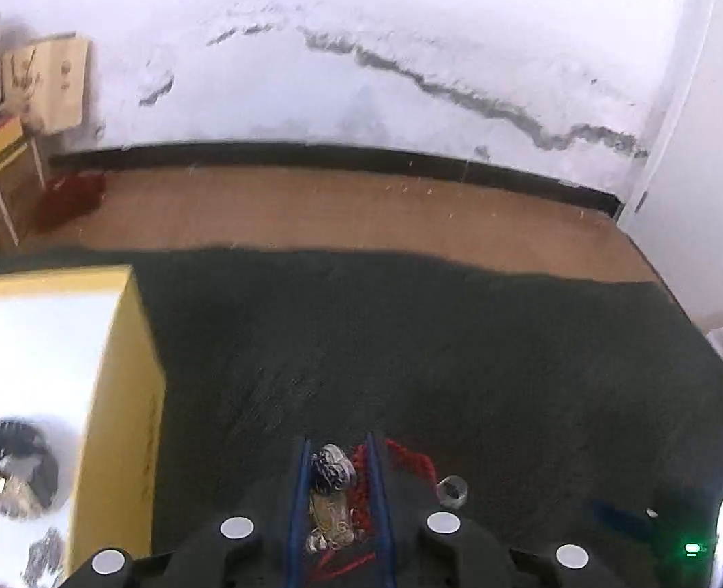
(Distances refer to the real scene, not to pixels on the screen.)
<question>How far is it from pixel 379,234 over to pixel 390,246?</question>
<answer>That's roughly 6 centimetres.</answer>
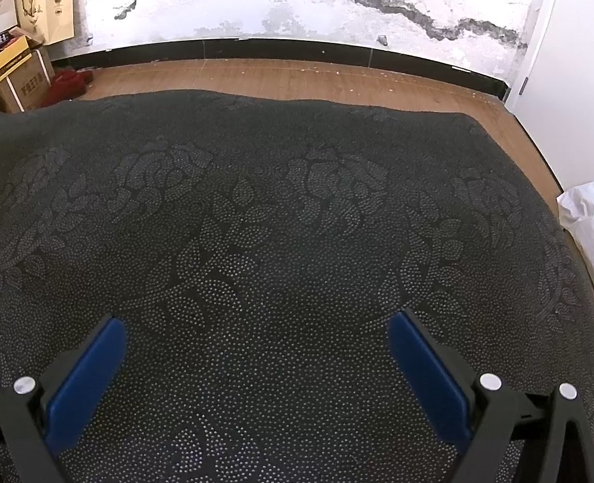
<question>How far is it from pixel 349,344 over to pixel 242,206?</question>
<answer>That's roughly 13 centimetres.</answer>
